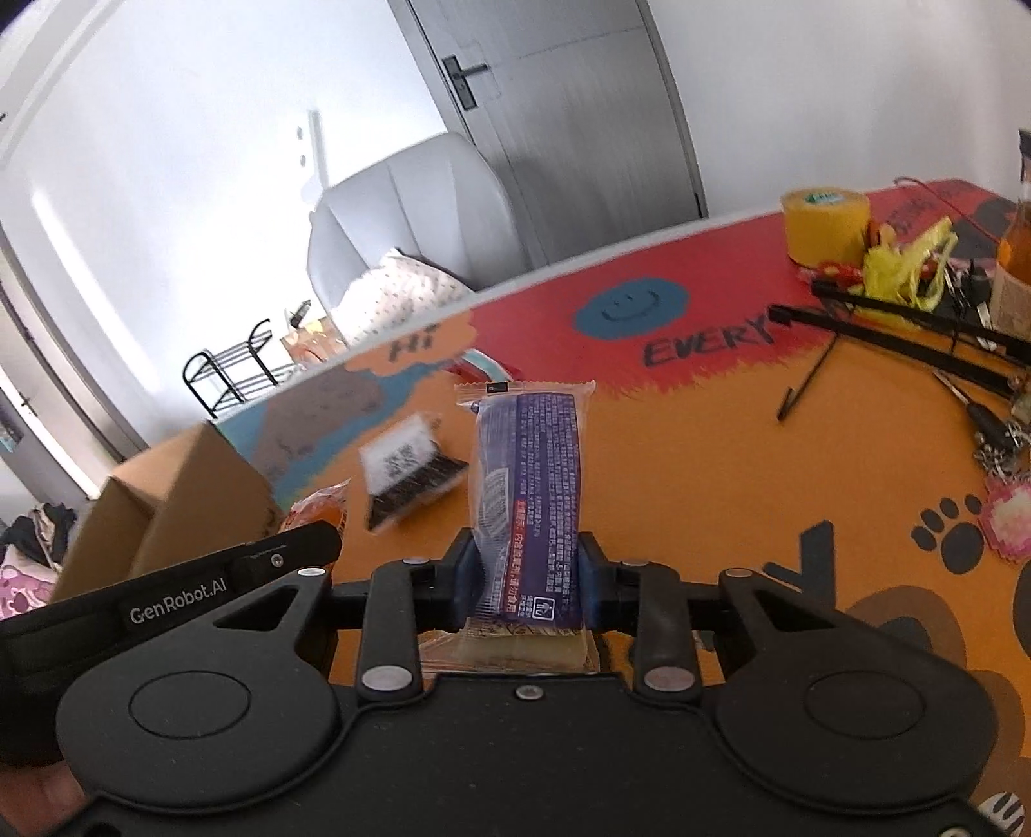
If the arm must stay on the far side of the yellow tape roll from the purple snack bar, which side of the yellow tape roll should it be on, right or left? -> right
To make the purple snack bar bump the yellow tape roll by a sideways shove, should the shove go rightward or leftward, as the camera sees it? -> rightward
First claim: the purple snack bar is not nearer the camera than the yellow tape roll. Second claim: the yellow tape roll is not nearer the camera than the purple snack bar. Which is accurate, the second claim or the first claim? -> the second claim
If the camera focused exactly on the yellow tape roll, would the purple snack bar be blurred because it lies behind the focus or in front of the focus? -> in front of the focus
Reading the picture upward from its lower edge, which comes last, the yellow tape roll or the purple snack bar? -> the yellow tape roll
If y increases upward from the bottom of the image, is the y of the yellow tape roll minus the y of the purple snack bar positive or negative? -> positive
